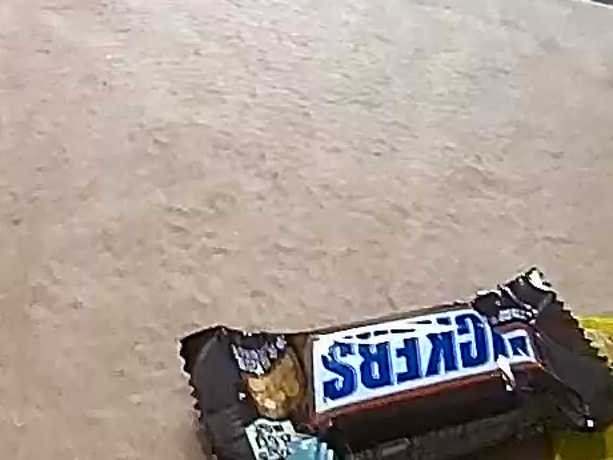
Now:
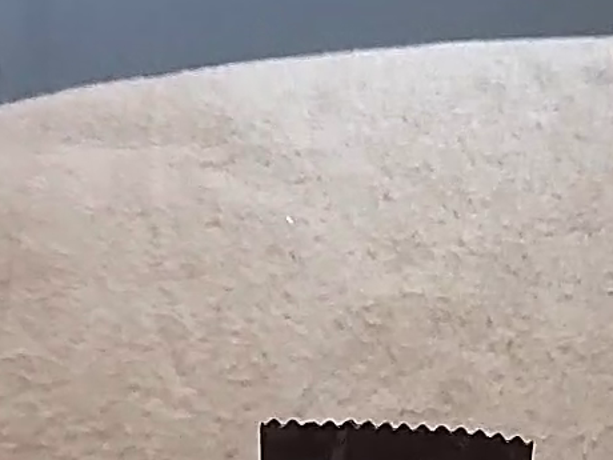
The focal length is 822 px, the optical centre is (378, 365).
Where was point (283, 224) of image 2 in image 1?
[103, 60]
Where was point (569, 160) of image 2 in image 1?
[367, 54]
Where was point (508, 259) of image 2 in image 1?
[291, 114]
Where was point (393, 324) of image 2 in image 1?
[178, 145]
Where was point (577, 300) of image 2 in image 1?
[345, 154]
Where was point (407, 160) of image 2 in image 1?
[223, 30]
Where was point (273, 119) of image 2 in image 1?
out of view
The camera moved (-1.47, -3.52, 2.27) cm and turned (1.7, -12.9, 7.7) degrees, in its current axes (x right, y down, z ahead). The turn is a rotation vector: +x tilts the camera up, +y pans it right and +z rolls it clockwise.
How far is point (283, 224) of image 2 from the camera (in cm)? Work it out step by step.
Match in image 1: (103, 60)
Lens distortion: too large to triangulate
Depth by eye: about 19.9 cm
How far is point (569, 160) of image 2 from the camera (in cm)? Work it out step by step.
Match in image 1: (367, 54)
Lens distortion: too large to triangulate
Depth by eye: about 22.1 cm
